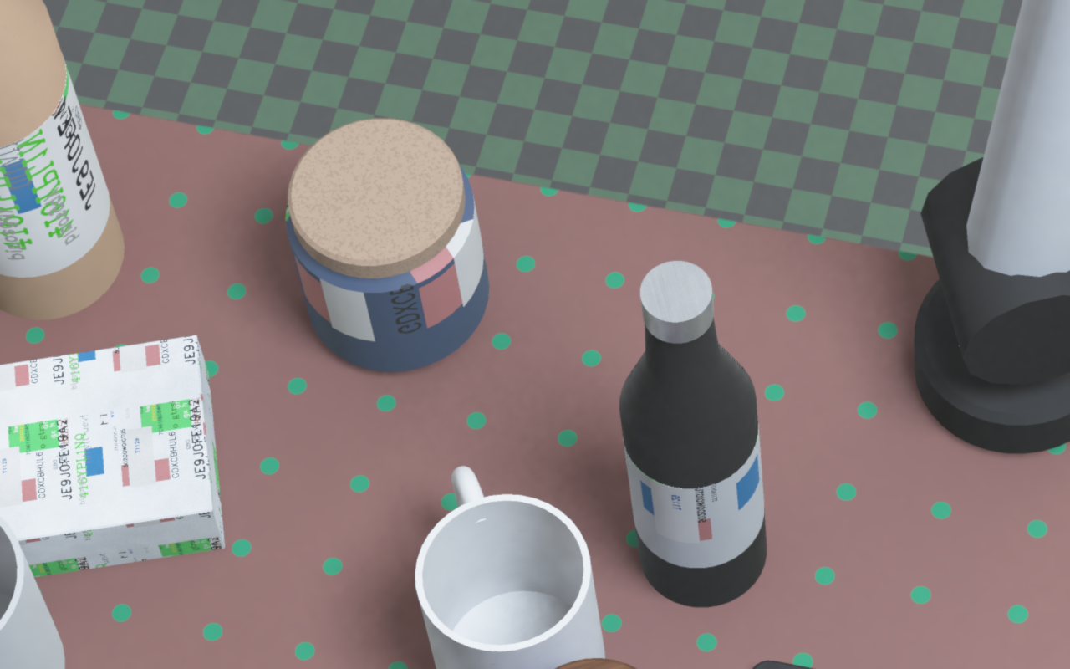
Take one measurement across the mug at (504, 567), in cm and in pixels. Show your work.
Actual size ~ 7.7 cm
Edge pixels: (415, 582), (588, 554)
Size in pixels = sqrt((588 - 415)**2 + (582 - 554)**2) = 175 px
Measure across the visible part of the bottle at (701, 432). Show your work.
Actual size ~ 5.9 cm
Edge pixels: (623, 439), (758, 428)
Size in pixels = sqrt((758 - 623)**2 + (439 - 428)**2) = 135 px
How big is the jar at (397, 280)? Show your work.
Actual size ~ 12.4 cm
Edge pixels: (356, 122), (420, 367)
Size in pixels = sqrt((420 - 356)**2 + (367 - 122)**2) = 253 px
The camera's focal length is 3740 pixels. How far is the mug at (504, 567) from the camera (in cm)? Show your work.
Distance = focal length * actual size / size in pixels = 3740 * 7.7 / 175 = 164.6 cm
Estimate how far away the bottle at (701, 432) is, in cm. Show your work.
Distance = focal length * actual size / size in pixels = 3740 * 5.9 / 135 = 163.5 cm
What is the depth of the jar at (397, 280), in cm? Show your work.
Distance = focal length * actual size / size in pixels = 3740 * 12.4 / 253 = 183.3 cm
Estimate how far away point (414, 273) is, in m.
1.746
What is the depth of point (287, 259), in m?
1.855
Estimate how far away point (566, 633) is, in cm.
164.0
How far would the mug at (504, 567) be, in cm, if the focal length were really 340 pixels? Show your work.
Distance = focal length * actual size / size in pixels = 340 * 7.7 / 175 = 15.0 cm
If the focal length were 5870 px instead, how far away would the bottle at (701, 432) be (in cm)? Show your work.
Distance = focal length * actual size / size in pixels = 5870 * 5.9 / 135 = 256.5 cm
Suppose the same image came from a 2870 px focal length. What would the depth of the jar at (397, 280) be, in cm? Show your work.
Distance = focal length * actual size / size in pixels = 2870 * 12.4 / 253 = 140.7 cm
